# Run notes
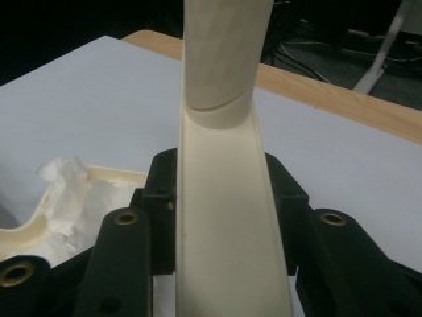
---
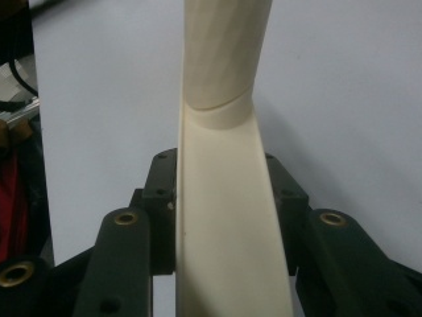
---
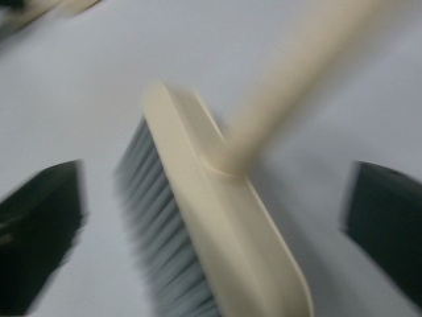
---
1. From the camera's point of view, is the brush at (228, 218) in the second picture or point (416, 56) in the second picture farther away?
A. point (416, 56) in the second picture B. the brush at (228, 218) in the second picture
A
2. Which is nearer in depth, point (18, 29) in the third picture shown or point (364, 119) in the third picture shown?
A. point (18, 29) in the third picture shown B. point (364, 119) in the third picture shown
B
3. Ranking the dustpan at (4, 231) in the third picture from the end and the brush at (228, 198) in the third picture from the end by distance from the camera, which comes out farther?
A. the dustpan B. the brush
A
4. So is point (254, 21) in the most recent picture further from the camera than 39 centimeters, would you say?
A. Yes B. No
B
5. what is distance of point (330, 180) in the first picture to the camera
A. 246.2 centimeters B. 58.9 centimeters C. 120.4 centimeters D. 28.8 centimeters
D
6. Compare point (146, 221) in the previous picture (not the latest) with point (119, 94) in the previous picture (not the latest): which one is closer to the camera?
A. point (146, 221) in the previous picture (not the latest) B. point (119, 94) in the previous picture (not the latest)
A
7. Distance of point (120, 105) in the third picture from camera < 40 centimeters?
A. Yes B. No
A
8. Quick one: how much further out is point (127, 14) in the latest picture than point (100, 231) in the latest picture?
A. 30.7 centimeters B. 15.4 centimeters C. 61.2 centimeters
B
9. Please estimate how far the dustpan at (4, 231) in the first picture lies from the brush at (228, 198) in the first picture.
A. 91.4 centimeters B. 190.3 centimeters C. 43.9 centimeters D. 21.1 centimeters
D
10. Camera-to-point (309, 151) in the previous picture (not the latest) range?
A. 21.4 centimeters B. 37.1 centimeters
A
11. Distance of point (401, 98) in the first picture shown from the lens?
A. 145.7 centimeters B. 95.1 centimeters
A
